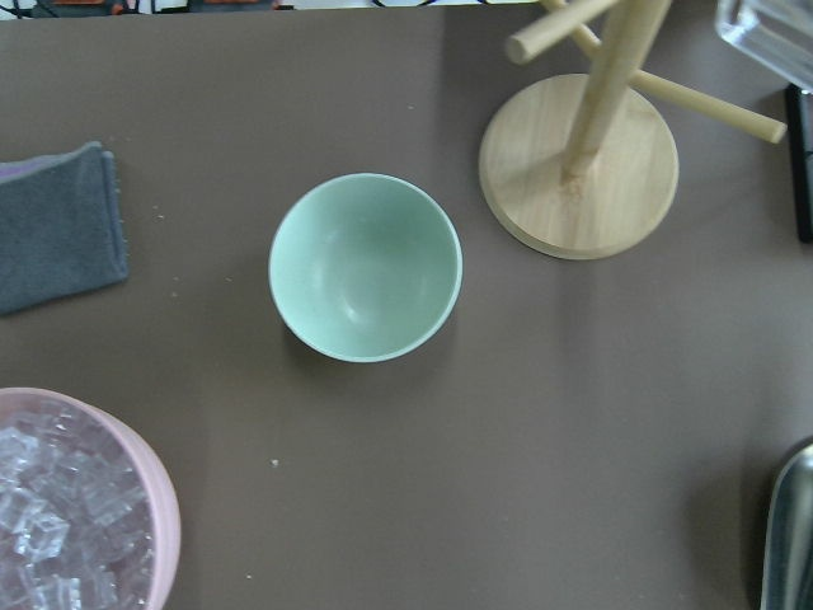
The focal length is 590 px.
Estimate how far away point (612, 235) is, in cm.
44.0
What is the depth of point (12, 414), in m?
0.380
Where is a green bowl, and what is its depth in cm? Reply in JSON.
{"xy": [365, 266], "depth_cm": 45.6}
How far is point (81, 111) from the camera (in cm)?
51.8
